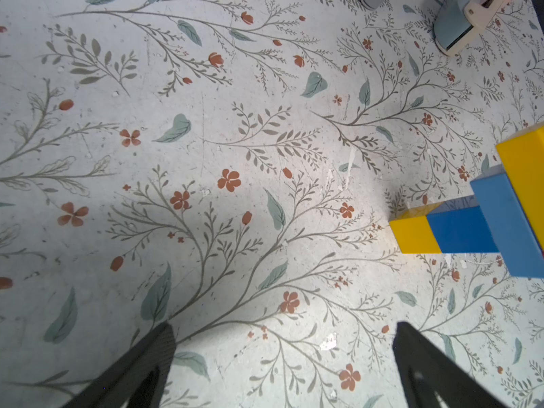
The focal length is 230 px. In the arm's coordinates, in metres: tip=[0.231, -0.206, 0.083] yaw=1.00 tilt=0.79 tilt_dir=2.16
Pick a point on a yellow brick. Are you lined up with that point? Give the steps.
Yellow brick: pixel (530, 152)
Spot straight below the gripper: (244, 305)
Error right in the picture ≈ 0.122 m
Error up in the picture ≈ 0.078 m
Picture right, in the arm's axes = (cos(yaw), sin(yaw)) = (cos(1.00), sin(1.00)) = (0.540, 0.841)
Picture up, in the arm's axes = (-sin(yaw), cos(yaw)) = (-0.841, 0.540)
Move = error right × picture right + error up × picture up = 0.122 × (0.540, 0.841) + 0.078 × (-0.841, 0.540) = (0.000, 0.145) m
Target = tip + move = (0.231, -0.206) + (0.000, 0.145) = (0.231, -0.061) m
Length of the move = √(0.000² + 0.145²) = 0.145 m
Lined up (within 0.02 m)? 0.145 ≥ 0.02, so no
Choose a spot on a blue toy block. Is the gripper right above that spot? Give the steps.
Blue toy block: pixel (508, 223)
Spot straight below the gripper: (244, 305)
Error right in the picture ≈ 0.140 m
Error up in the picture ≈ 0.048 m
Picture right, in the arm's axes = (cos(yaw), sin(yaw)) = (cos(1.00), sin(1.00)) = (0.540, 0.841)
Picture up, in the arm's axes = (-sin(yaw), cos(yaw)) = (-0.841, 0.540)
Move = error right × picture right + error up × picture up = 0.140 × (0.540, 0.841) + 0.048 × (-0.841, 0.540) = (0.035, 0.144) m
Target = tip + move = (0.231, -0.206) + (0.035, 0.144) = (0.266, -0.062) m
Length of the move = √(0.035² + 0.144²) = 0.148 m
Lined up (within 0.02 m)? 0.148 ≥ 0.02, so no
